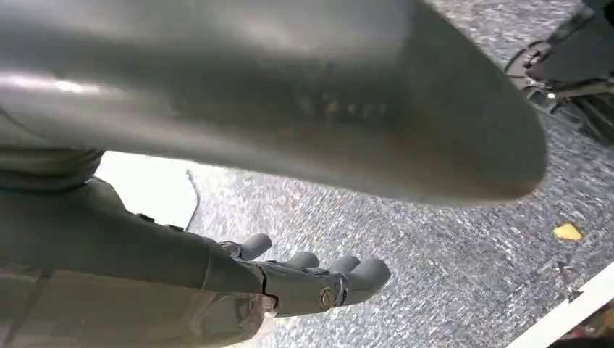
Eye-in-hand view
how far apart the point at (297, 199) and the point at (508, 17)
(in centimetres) 62.1 cm.
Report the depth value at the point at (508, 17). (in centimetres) 56.4 cm.
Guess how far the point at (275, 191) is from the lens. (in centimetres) 95.7 cm.
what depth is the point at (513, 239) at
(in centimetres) 50.2 cm.
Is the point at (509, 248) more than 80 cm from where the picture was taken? No.
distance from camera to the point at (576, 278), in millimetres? 442 mm.
